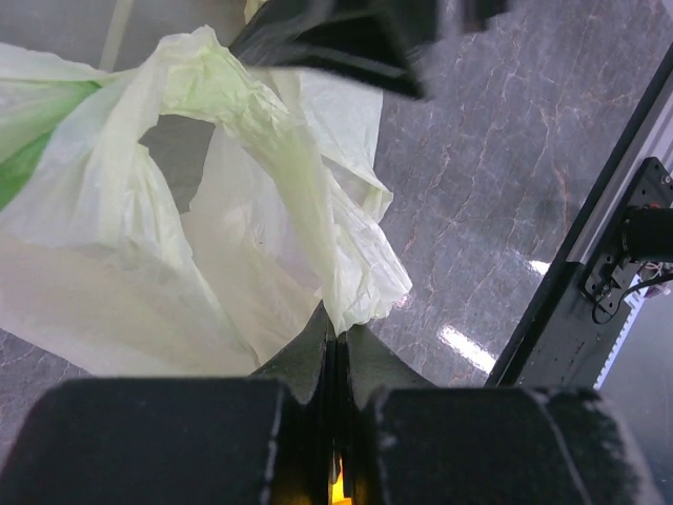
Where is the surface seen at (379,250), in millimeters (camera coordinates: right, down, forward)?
(17, -1, 192)

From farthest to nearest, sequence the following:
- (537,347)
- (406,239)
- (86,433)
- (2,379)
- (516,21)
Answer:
(537,347), (516,21), (406,239), (2,379), (86,433)

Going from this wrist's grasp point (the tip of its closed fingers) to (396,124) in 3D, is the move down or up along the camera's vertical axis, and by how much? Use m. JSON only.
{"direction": "up", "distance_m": 0.136}

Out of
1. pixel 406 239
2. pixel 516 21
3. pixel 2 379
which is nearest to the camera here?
pixel 2 379

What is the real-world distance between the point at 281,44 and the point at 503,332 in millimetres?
390

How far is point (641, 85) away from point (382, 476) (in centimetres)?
64.1

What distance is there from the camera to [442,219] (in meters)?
0.40

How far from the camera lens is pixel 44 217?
0.644ft

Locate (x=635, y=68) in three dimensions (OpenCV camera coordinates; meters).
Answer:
(0.358, -0.226, 0.498)

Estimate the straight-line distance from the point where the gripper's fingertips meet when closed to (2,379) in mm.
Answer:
262

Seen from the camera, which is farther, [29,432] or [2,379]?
[2,379]

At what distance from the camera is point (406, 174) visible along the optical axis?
14.98 inches

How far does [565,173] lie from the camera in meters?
0.46

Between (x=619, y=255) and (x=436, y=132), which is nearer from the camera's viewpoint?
(x=436, y=132)

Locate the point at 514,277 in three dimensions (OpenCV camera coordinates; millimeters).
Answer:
(185, 25, 441)

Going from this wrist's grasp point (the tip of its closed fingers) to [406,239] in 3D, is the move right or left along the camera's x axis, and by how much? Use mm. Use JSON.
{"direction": "right", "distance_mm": 61}

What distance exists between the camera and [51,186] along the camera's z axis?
0.19 meters

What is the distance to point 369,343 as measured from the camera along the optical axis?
0.334 ft

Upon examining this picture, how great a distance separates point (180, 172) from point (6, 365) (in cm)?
17.3

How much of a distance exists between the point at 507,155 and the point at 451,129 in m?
0.07

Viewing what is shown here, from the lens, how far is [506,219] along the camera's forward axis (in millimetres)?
431

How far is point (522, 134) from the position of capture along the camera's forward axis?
0.43 m

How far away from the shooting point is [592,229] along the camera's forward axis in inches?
19.09

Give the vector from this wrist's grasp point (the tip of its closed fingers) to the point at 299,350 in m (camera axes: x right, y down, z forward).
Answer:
(-0.008, 0.004, -0.053)

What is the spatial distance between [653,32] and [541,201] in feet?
0.92

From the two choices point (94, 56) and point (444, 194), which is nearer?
point (94, 56)

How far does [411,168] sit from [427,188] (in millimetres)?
25
